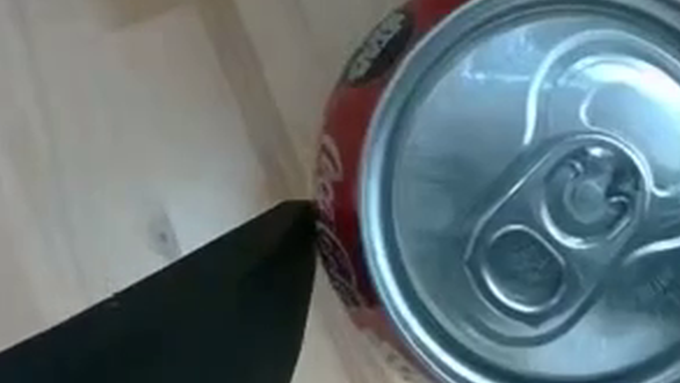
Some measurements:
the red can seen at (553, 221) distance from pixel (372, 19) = 13.0 centimeters
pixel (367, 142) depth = 8.7 centimeters
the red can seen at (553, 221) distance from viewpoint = 8.9 centimeters
